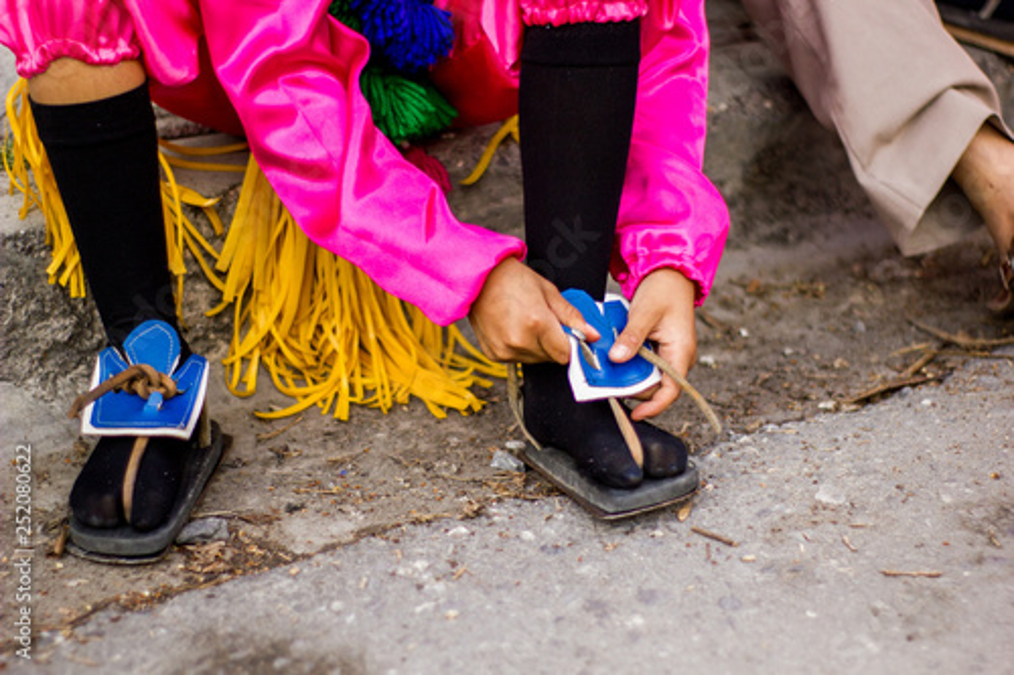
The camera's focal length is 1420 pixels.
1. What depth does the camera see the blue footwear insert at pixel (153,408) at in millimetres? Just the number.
1190
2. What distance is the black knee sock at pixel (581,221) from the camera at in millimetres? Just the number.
1209
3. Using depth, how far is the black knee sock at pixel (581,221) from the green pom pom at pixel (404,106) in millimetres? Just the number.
247
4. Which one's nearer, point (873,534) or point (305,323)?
point (873,534)
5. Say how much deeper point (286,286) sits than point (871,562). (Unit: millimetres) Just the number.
282
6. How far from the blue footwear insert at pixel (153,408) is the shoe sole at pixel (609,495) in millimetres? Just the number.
389
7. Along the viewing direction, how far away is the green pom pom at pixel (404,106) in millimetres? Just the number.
1352
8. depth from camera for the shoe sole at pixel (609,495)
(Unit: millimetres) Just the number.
1181
